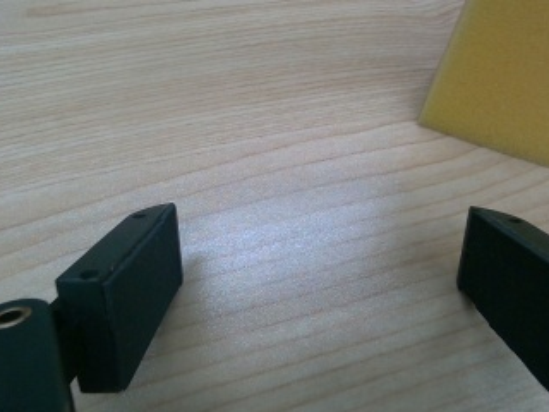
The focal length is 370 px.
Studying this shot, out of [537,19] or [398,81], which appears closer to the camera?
[537,19]

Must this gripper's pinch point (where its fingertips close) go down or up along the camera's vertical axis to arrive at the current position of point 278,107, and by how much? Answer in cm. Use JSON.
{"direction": "up", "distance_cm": 4.3}

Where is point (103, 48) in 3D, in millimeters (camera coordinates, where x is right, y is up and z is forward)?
(-68, 63, 150)

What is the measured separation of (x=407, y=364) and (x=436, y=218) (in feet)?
0.144

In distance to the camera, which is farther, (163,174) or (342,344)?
(163,174)

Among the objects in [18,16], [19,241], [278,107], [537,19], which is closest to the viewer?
[537,19]

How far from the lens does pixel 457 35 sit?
9.9cm

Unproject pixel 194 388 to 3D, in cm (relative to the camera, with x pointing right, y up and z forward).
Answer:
(-1.9, -4.4, 9.0)

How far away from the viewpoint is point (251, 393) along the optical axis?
0.090m

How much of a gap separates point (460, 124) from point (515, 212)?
33 millimetres

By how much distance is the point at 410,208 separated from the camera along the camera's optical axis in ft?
0.372

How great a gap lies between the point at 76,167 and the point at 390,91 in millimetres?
112

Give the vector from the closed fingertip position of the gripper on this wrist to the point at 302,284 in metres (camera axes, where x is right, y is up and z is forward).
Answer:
(-0.005, -0.014, -0.011)

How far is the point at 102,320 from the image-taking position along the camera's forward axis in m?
0.062

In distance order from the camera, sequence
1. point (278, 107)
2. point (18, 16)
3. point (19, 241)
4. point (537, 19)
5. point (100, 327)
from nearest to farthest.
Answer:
point (100, 327) < point (537, 19) < point (19, 241) < point (278, 107) < point (18, 16)

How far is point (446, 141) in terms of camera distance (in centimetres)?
12.5

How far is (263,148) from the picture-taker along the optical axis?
12.5 cm

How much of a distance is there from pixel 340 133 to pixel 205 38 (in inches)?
2.81

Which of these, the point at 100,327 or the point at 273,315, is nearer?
the point at 100,327

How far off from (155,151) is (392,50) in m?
0.100

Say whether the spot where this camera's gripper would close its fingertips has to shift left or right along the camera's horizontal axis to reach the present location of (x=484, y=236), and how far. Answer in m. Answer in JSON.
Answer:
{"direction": "right", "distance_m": 0.034}

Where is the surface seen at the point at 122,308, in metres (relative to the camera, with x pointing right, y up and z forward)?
(-0.026, -0.018, 0.065)

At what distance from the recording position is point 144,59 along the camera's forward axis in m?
0.147

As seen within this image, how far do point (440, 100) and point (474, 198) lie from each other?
1.29 inches

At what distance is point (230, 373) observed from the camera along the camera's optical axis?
0.302ft

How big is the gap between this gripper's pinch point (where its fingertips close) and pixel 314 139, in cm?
3.3

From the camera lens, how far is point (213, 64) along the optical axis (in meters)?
0.145
